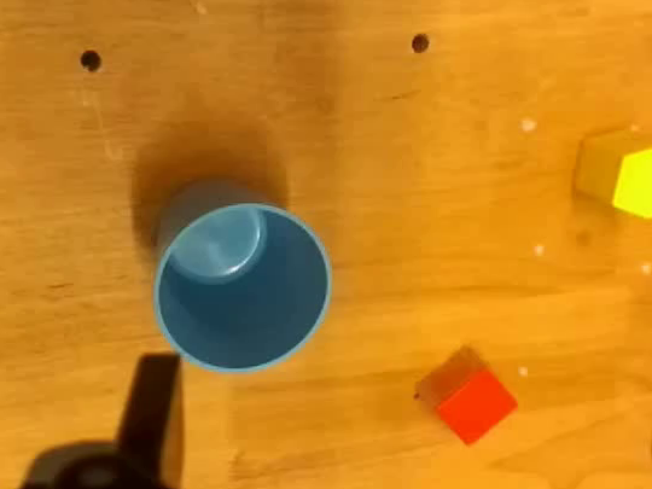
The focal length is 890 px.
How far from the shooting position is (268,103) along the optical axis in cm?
45.5

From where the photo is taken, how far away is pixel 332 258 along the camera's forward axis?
49.1cm

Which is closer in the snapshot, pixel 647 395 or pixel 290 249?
pixel 290 249

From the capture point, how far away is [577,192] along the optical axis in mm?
522

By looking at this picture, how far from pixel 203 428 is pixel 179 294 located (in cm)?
9.8

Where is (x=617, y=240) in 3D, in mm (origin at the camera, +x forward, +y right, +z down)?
(538, 171, -1)

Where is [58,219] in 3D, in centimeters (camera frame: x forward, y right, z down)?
(44.0, -13.5, -1.3)

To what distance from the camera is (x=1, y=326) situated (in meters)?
0.449

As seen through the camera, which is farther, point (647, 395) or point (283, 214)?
point (647, 395)

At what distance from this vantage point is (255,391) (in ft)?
1.653

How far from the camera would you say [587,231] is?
0.530 metres

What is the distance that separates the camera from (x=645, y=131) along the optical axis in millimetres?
520

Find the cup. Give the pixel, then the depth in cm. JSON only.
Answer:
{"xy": [243, 302], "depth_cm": 46.1}

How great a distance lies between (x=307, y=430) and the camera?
0.520 m

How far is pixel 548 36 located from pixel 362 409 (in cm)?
23.2

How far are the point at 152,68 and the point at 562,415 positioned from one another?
13.02 inches

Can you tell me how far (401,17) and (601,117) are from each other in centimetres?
13.2
